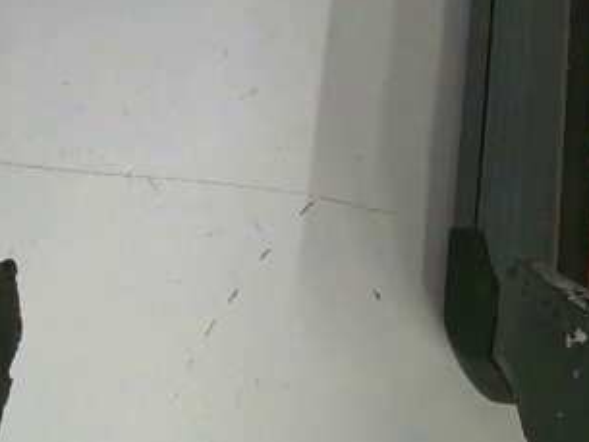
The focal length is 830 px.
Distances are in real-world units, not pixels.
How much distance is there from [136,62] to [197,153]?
3.0 centimetres

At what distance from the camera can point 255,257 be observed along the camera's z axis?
0.780 feet

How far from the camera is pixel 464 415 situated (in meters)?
0.264

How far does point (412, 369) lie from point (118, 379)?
91mm

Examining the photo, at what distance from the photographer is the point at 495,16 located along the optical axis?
0.259 m

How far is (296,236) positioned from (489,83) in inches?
3.00

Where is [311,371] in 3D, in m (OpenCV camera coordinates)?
(0.005, 0.043, 0.242)

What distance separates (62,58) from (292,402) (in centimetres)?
11.5

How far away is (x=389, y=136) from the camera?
26.2 cm

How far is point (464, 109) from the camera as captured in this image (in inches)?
10.56

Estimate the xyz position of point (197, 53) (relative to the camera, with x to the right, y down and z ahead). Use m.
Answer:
(-0.028, -0.048, 0.236)

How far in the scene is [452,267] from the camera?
25.2cm

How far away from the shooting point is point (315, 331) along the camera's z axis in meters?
0.244

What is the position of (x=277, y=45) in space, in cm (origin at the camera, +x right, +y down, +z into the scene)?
(-0.5, -5.3, 24.8)

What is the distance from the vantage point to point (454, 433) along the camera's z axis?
0.859 feet

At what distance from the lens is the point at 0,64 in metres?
0.211

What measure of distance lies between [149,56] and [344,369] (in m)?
0.106

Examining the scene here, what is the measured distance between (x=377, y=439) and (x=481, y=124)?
9.9 cm
